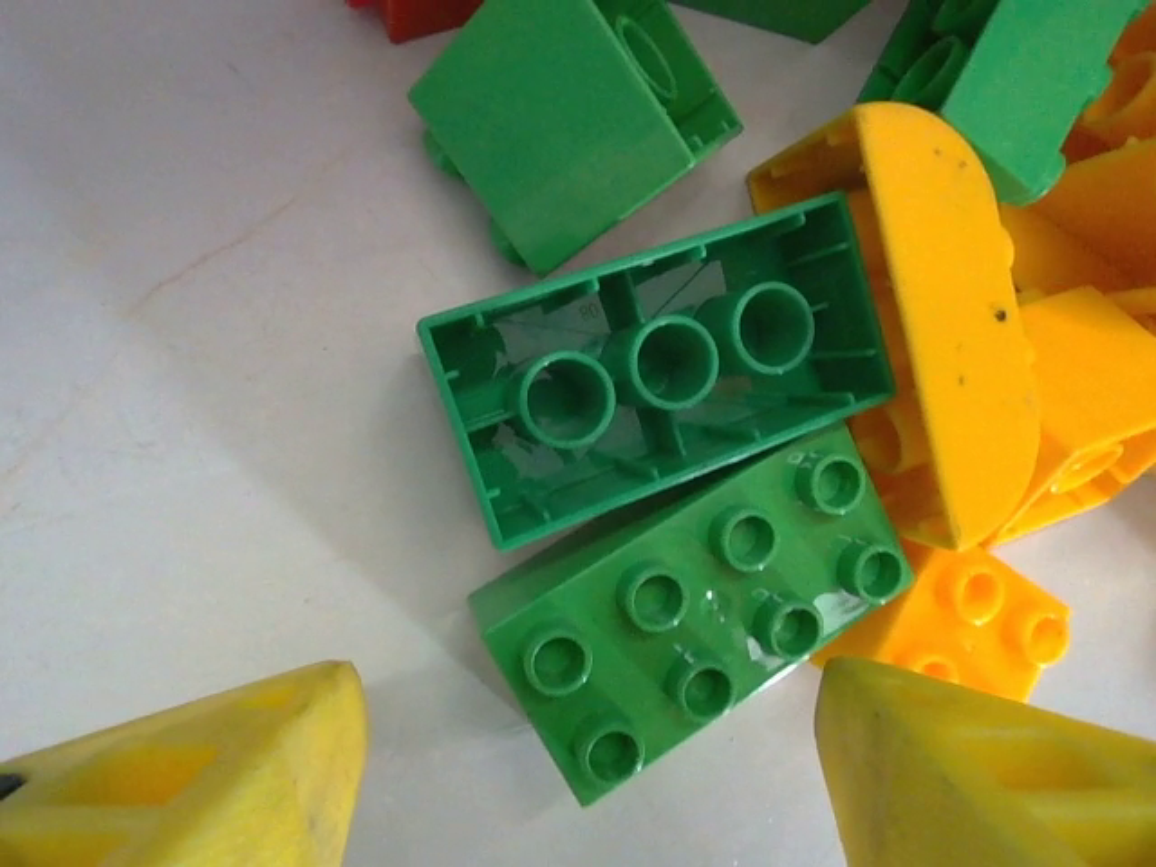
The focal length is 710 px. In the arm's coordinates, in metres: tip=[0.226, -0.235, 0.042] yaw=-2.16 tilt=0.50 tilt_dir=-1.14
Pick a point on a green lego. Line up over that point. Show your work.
Green lego: pixel (643, 624)
Where the gripper would land: (583, 686)
Error right in the picture ≈ 0.007 m
Error up in the picture ≈ 0.009 m
Picture right, in the arm's axes = (cos(yaw), sin(yaw)) = (cos(-2.16), sin(-2.16)) = (-0.556, -0.831)
Picture up, in the arm's axes = (-sin(yaw), cos(yaw)) = (0.831, -0.556)
Move = error right · picture right + error up · picture up = 0.007 · (-0.556, -0.831) + 0.009 · (0.831, -0.556) = (0.004, -0.011) m
Target = tip + move = (0.226, -0.235) + (0.004, -0.011) = (0.230, -0.246) m
Distance to move = √(0.004² + (-0.011)²) = 0.012 m
Lined up already (within 0.02 m)? 0.012 < 0.02, so yes
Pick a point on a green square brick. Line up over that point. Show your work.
Green square brick: pixel (1008, 71)
Where the gripper would land: (583, 686)
Error right in the picture ≈ 0.059 m
Error up in the picture ≈ 0.085 m
Picture right, in the arm's axes = (cos(yaw), sin(yaw)) = (cos(-2.16), sin(-2.16)) = (-0.556, -0.831)
Picture up, in the arm's axes = (-sin(yaw), cos(yaw)) = (0.831, -0.556)
Move = error right · picture right + error up · picture up = 0.059 · (-0.556, -0.831) + 0.085 · (0.831, -0.556) = (0.038, -0.096) m
Target = tip + move = (0.226, -0.235) + (0.038, -0.096) = (0.264, -0.331) m
Distance to move = √(0.038² + (-0.096)²) = 0.103 m
Lined up already (within 0.02 m)? 0.103 ≥ 0.02, so no
